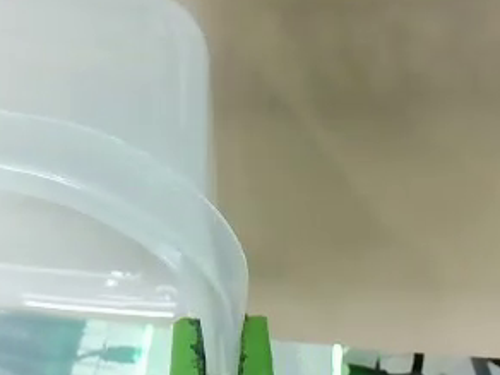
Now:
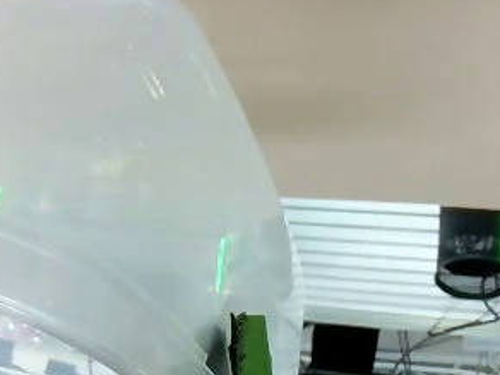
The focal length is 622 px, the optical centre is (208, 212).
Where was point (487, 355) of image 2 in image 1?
out of view
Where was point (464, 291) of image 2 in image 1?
out of view
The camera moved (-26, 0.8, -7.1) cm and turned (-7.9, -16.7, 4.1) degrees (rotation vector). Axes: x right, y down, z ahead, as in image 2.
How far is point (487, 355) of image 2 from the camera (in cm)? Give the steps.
Match in image 1: out of view, so can't triangulate
Estimated depth ~ 86.6 cm
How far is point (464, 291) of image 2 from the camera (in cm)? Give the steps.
Match in image 1: out of view, so can't triangulate
Estimated depth ~ 59.1 cm
